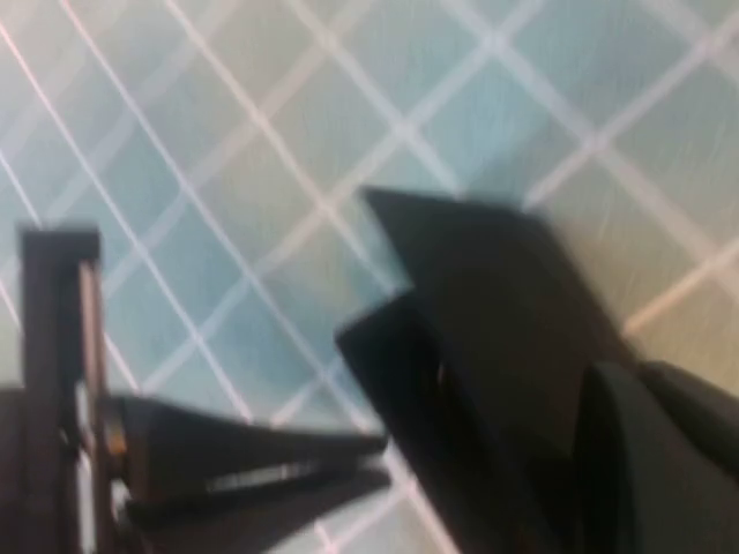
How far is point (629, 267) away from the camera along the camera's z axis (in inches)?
8.45

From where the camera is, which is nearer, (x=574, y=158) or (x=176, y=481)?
(x=176, y=481)

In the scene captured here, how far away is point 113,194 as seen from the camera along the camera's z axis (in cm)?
32.6

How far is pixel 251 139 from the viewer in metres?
0.29

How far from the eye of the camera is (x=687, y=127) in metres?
0.21

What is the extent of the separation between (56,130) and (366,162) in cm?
17.9

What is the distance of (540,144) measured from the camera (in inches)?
9.08

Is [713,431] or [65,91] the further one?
[65,91]

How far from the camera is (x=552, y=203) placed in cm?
22.7

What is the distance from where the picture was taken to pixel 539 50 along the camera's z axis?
23.4 cm

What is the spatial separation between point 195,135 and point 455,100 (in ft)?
0.39

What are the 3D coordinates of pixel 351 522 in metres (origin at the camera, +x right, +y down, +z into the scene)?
(-0.005, 0.083, 0.254)

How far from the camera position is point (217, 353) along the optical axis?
0.952 feet

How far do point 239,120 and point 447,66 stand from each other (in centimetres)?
9.3

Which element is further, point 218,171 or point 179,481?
point 218,171

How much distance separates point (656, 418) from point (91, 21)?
13.18 inches

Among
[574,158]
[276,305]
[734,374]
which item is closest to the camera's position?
[734,374]

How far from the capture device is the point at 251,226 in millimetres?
286

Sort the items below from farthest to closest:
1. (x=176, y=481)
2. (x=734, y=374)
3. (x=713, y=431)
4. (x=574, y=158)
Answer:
(x=574, y=158) > (x=734, y=374) > (x=176, y=481) > (x=713, y=431)

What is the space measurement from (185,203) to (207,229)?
0.68 inches

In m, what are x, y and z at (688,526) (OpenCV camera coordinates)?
(0.033, 0.024, 0.072)

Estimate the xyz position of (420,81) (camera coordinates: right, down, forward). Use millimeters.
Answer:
(20, -76, 254)

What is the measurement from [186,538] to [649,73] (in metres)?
0.19
